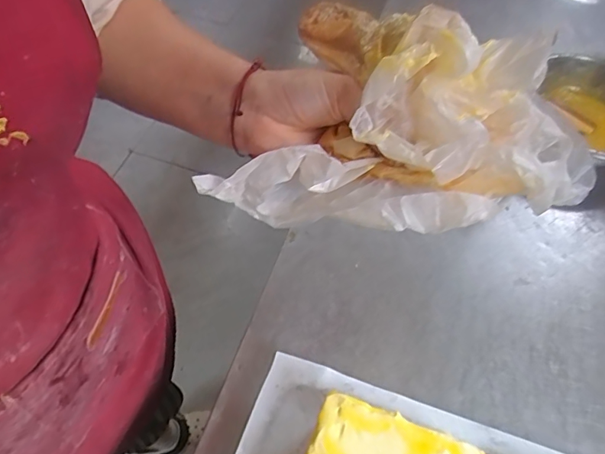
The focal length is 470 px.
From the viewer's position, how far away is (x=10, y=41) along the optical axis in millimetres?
224

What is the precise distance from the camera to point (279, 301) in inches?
19.57

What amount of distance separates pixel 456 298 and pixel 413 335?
67 millimetres

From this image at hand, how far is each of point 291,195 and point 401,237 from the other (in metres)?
0.25

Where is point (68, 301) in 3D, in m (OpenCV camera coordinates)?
(-0.172, 0.055, 0.347)

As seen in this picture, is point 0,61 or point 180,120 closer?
point 0,61

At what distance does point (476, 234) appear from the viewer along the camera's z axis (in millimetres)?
542

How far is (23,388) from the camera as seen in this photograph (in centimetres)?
32.6

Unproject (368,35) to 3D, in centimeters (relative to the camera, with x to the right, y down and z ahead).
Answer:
(4.1, -12.0, 29.4)

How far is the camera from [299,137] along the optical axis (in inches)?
12.13

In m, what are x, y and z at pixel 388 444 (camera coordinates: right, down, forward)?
(0.062, 0.156, 0.333)

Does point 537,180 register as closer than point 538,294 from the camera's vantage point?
Yes

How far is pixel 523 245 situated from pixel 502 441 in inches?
9.36

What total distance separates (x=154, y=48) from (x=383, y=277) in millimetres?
323

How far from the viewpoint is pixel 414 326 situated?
1.611 feet

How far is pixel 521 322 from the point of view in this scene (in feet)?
1.59

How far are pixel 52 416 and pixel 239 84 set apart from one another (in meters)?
0.30

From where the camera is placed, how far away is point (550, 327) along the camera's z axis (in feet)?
1.59

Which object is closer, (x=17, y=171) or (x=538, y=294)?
(x=17, y=171)

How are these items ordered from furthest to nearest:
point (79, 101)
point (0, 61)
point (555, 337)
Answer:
point (555, 337) > point (79, 101) > point (0, 61)

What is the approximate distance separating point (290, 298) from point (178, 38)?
0.28m

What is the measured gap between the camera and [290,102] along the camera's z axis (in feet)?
0.94

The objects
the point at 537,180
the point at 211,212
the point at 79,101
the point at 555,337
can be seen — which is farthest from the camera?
the point at 211,212
